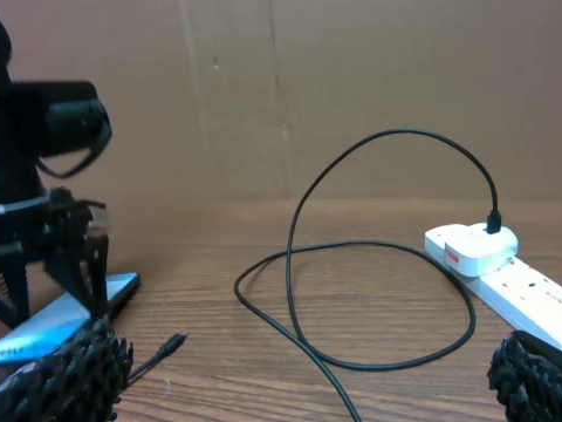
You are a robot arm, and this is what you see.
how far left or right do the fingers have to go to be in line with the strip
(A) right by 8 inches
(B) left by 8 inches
(A)
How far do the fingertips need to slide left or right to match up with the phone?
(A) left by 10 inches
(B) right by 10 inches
(A)
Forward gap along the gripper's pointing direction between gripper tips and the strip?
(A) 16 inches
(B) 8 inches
(B)
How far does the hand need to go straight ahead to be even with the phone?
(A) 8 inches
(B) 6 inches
(A)
